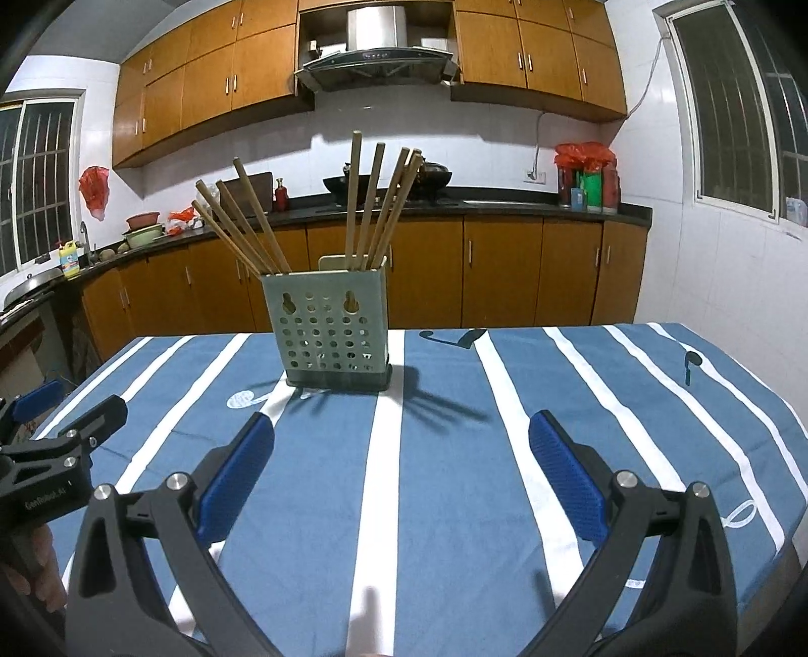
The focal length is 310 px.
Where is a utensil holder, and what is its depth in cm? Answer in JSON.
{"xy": [329, 316], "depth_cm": 31.8}
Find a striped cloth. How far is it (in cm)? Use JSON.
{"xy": [402, 521], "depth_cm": 20.0}
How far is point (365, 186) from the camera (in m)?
1.523
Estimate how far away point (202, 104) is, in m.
1.223
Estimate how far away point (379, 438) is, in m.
0.284
